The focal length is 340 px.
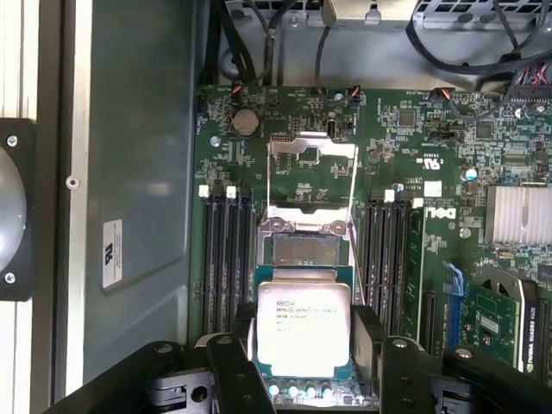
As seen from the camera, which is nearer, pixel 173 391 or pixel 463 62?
pixel 173 391

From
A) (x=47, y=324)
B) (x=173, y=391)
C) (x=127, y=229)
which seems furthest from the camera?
(x=127, y=229)

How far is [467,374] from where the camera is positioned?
9.9 centimetres

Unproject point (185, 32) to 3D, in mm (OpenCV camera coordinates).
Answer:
(-66, -129, 244)

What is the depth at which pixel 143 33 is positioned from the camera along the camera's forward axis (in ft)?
0.547

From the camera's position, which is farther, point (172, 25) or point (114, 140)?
point (172, 25)

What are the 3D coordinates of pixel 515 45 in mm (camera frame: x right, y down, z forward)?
(172, -120, 243)

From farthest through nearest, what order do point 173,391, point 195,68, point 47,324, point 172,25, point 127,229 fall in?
point 195,68, point 172,25, point 127,229, point 47,324, point 173,391

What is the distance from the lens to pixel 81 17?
116mm

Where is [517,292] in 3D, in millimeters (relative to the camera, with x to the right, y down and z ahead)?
(139, 47, 195)

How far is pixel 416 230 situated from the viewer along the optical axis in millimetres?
241

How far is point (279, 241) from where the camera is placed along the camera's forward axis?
26.3cm

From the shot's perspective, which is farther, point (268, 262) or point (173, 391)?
point (268, 262)

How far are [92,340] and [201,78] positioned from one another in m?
0.209

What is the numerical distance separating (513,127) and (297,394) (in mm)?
263

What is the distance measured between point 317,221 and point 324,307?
0.373 ft

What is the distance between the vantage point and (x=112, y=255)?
0.159 metres

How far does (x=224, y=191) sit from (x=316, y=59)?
0.133 m

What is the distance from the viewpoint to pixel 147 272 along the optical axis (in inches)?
7.84

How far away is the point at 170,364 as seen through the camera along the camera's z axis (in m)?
0.101

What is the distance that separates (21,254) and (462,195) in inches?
14.57

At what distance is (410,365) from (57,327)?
119mm

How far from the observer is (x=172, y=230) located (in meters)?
0.235
